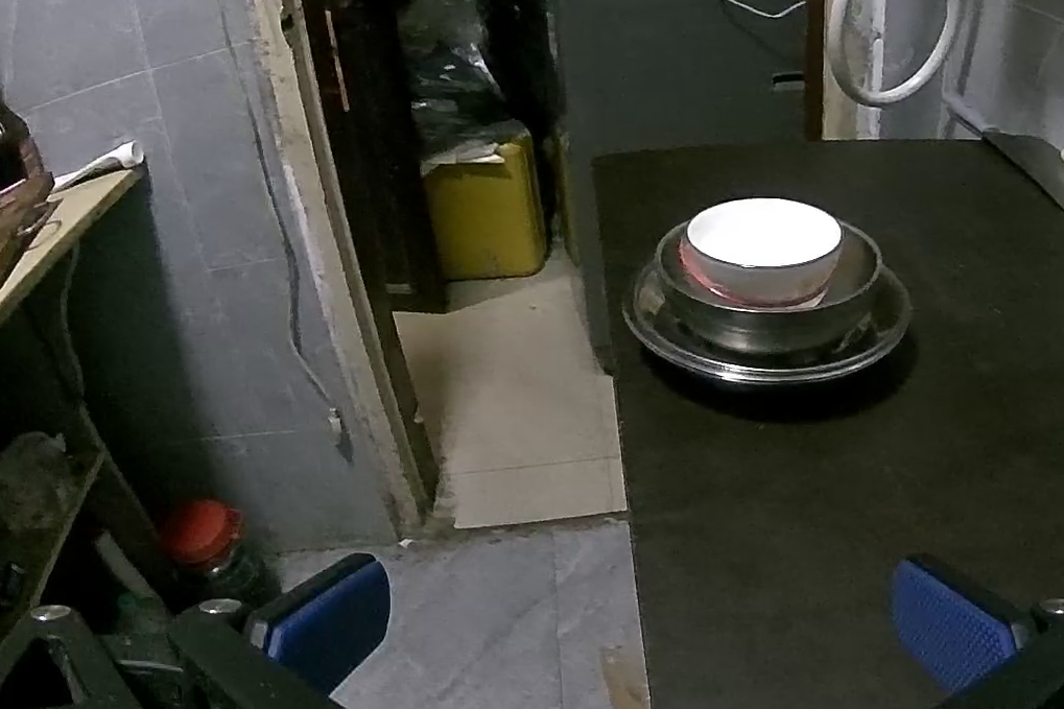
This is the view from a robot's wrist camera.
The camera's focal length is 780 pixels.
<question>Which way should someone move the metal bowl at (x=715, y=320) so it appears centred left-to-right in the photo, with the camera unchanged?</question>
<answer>left</answer>
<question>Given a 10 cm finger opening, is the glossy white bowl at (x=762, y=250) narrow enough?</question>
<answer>yep</answer>
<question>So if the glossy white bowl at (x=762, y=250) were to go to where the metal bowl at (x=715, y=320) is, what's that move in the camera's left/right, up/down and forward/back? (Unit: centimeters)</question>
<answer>2.5 left, 3.7 down, 0.3 back</answer>
